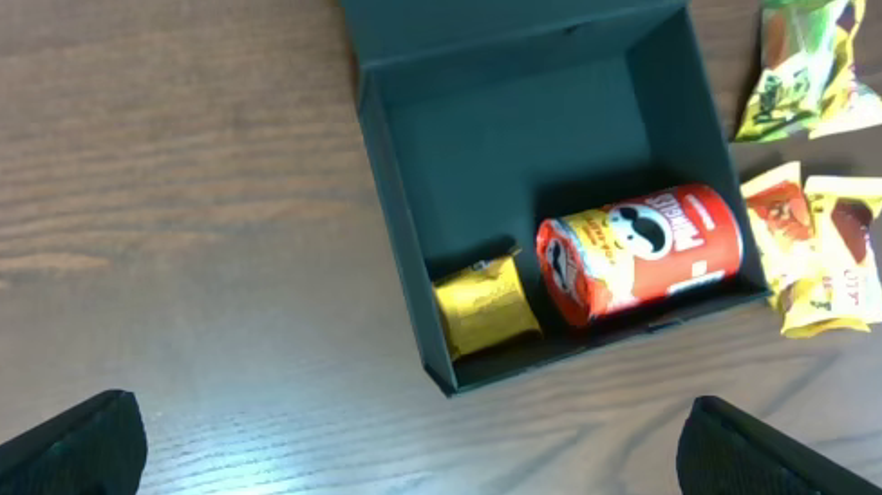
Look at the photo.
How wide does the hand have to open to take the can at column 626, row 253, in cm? 6.1 cm
